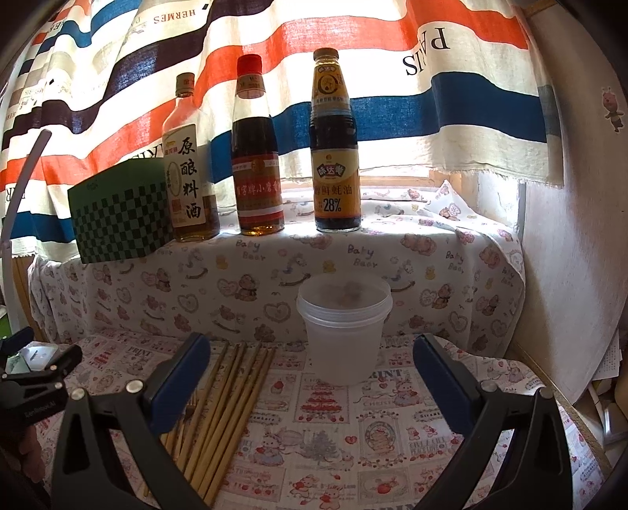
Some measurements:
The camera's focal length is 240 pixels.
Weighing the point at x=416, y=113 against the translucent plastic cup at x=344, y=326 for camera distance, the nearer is the translucent plastic cup at x=344, y=326.
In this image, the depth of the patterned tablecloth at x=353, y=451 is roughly 15.9 cm.
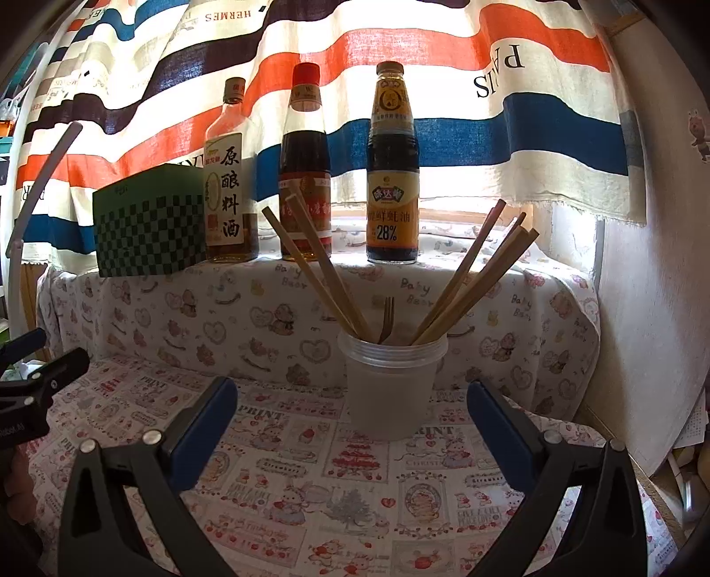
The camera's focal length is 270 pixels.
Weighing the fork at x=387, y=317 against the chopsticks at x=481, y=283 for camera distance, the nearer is the chopsticks.
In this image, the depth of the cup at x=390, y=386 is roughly 20.6 cm.
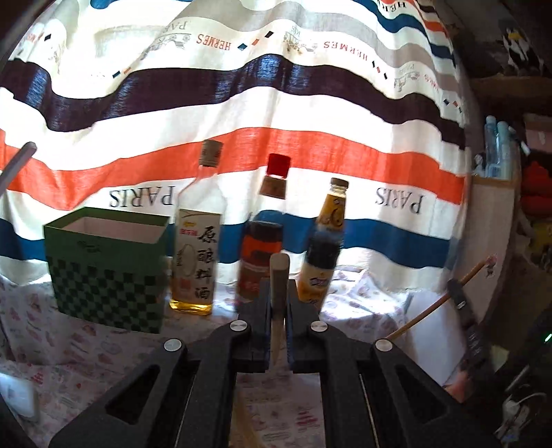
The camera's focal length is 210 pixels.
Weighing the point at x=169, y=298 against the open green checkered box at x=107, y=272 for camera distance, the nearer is the open green checkered box at x=107, y=272.
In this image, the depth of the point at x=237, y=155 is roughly 28.5 cm.
